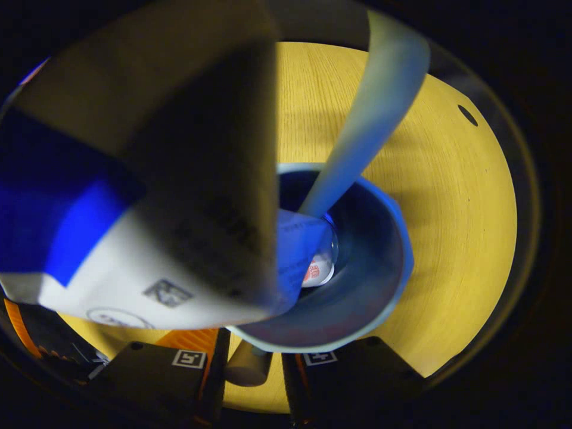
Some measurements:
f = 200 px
Find the depth of the point at (298, 85). (in centimetres) A rough figure will do. Number only. -> 18
How far away from the viewer does the point at (375, 166) sit, in centimetres? A rough figure will do. Number only. -> 16
Give me the range from the camera to the point at (415, 202). (in centimetres) A rough figure will do. Number only. -> 15
What's the depth of the point at (397, 169) in this frame, in centimetres? A rough figure will do. Number only. -> 16
How far does the point at (392, 165) lie from the point of view of this shot, in centimetres? A rough figure will do. Number only. -> 16
depth of the point at (411, 221)
(in centimetres) A rough figure will do. Number only. -> 15
Give the depth of the point at (404, 147) relative to the camera. (in centimetres) A rough figure will do. Number only. -> 16
